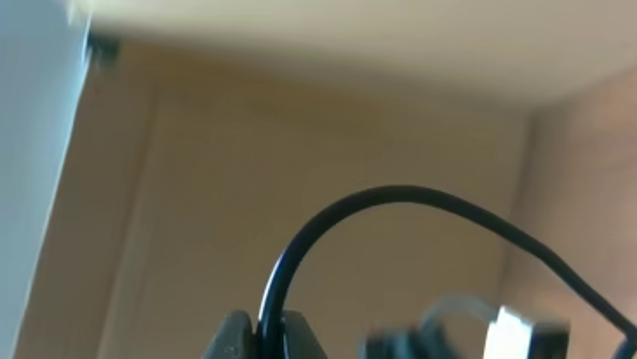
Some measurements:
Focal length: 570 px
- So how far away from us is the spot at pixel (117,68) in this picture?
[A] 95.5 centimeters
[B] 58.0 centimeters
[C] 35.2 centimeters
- [A]
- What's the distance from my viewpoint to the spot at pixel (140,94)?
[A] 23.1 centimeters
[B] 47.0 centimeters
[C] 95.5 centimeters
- [C]
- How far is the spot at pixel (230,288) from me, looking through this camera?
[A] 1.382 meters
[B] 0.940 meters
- [B]
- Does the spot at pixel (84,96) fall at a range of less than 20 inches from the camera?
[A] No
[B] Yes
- [A]
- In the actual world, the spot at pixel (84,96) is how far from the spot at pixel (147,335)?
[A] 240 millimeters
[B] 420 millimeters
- [B]
